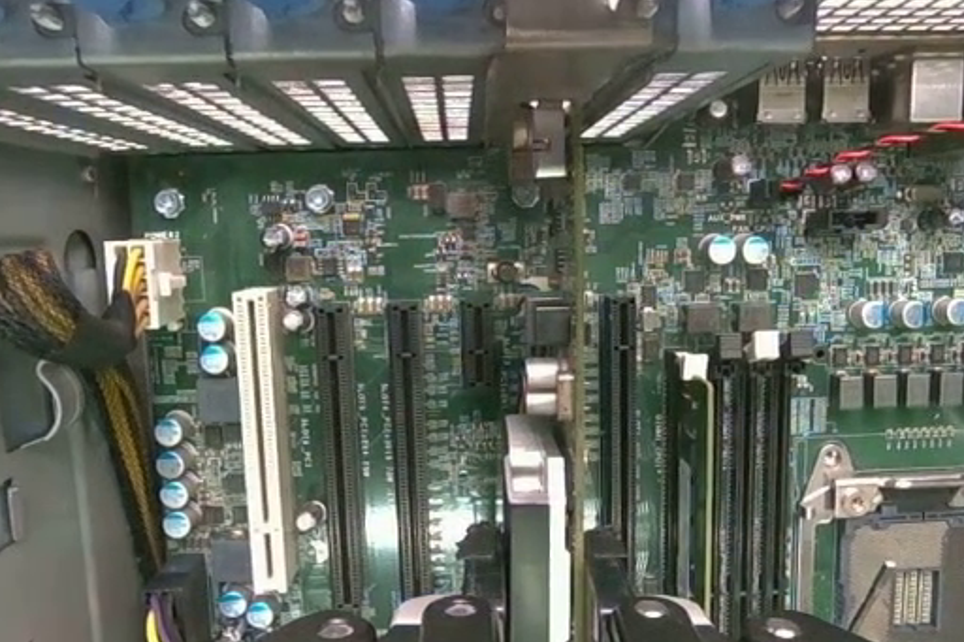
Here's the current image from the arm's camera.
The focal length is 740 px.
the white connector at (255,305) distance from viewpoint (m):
0.199
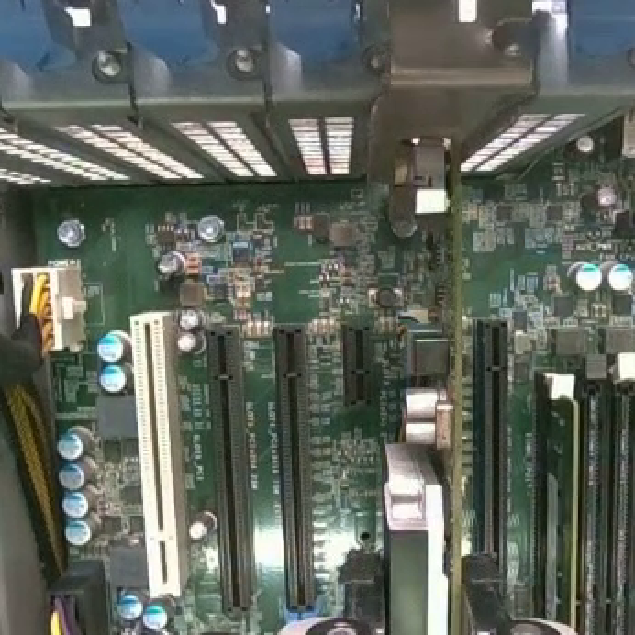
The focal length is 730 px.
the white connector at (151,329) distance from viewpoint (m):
0.208
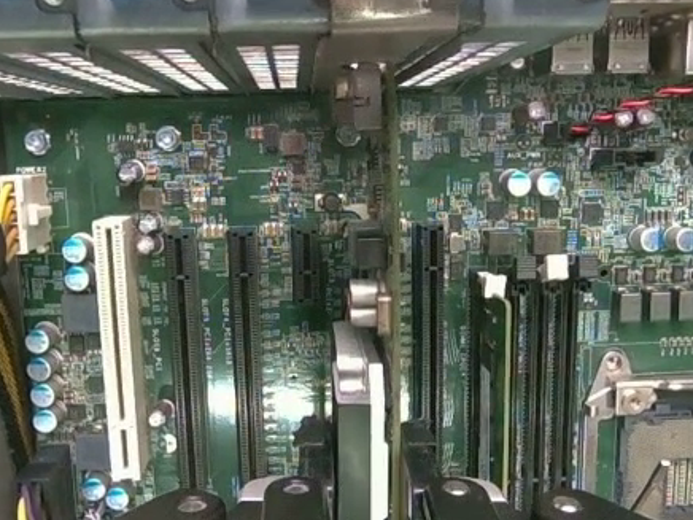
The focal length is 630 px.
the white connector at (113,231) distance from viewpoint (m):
0.193
